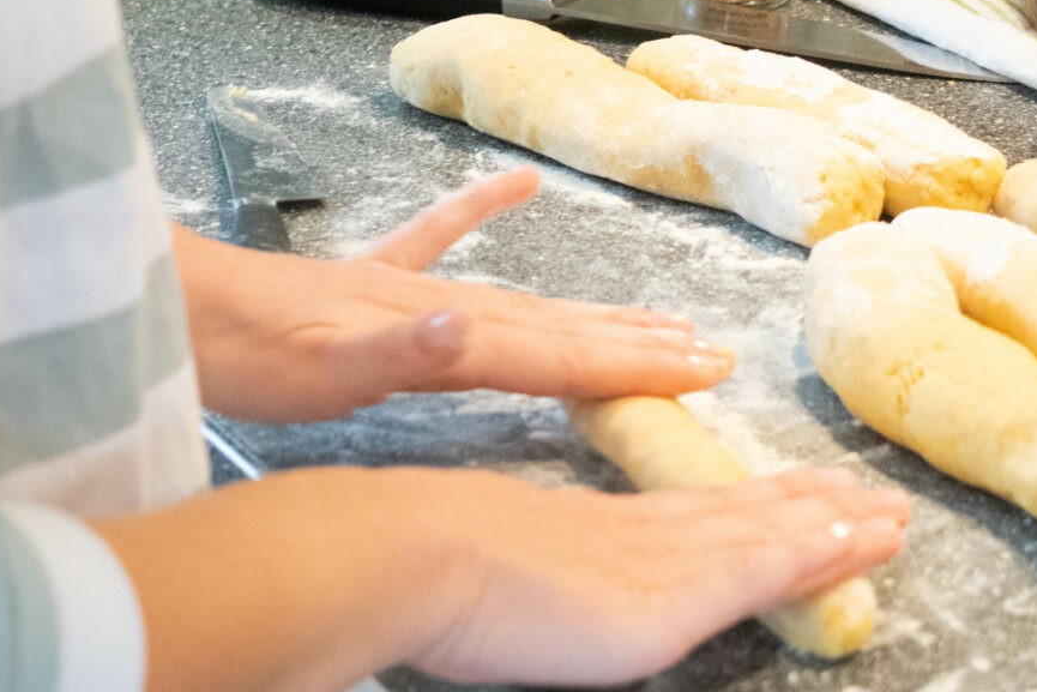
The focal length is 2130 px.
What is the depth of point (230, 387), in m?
0.67
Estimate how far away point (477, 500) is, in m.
0.57
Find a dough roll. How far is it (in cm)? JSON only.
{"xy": [637, 126], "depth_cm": 83.0}
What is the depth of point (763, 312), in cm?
75.3
